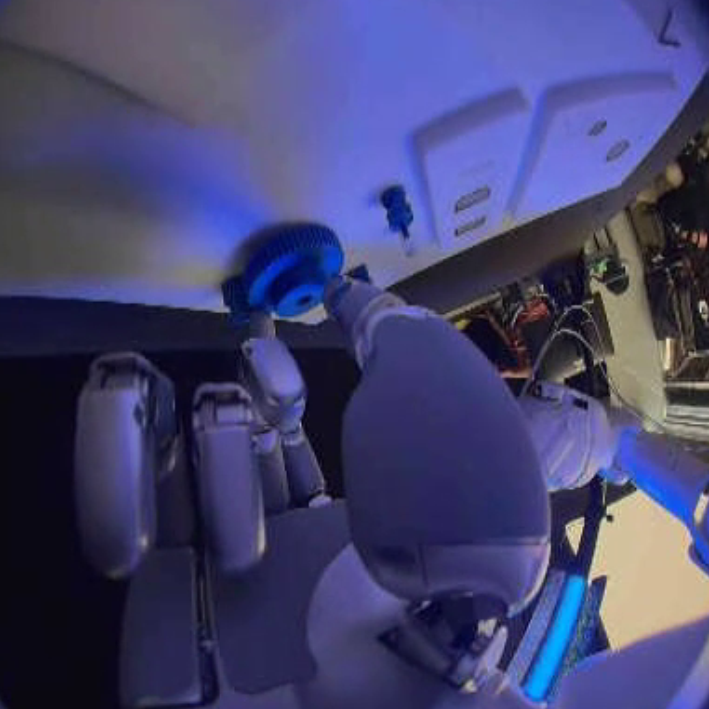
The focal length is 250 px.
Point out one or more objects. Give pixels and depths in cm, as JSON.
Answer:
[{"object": "wheel", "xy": [289, 268], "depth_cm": 12.9}, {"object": "small blue peg", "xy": [397, 209], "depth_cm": 12.0}, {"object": "board", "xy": [265, 80], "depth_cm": 4.9}]

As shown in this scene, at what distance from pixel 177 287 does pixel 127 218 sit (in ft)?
0.21

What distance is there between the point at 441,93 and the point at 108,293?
176 mm

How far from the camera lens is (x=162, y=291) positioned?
12.1 centimetres

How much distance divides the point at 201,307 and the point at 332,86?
153 mm

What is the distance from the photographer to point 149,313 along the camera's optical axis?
0.465 feet

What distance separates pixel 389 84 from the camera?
6.3 centimetres

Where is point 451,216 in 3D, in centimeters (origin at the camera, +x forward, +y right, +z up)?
(14.7, 6.3, 7.1)

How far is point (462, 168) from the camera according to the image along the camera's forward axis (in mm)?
104

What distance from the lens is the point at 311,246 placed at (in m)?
0.12

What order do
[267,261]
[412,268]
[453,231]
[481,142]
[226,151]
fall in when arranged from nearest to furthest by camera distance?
[226,151]
[481,142]
[267,261]
[453,231]
[412,268]

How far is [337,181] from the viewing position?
0.10 meters

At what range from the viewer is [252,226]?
0.11m

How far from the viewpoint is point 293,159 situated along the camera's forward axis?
81mm

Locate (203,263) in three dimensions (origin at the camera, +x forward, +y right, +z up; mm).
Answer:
(116, -80, 40)

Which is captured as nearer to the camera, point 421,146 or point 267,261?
point 421,146

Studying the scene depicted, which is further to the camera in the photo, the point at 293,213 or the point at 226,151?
the point at 293,213

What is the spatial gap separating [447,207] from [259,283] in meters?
0.11
